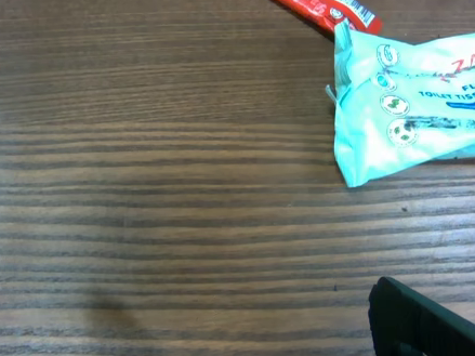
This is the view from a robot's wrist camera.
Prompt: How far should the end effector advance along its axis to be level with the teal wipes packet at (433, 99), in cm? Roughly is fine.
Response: 10 centimeters.

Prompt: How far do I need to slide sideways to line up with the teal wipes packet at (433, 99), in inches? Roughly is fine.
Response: Right: 5 inches.

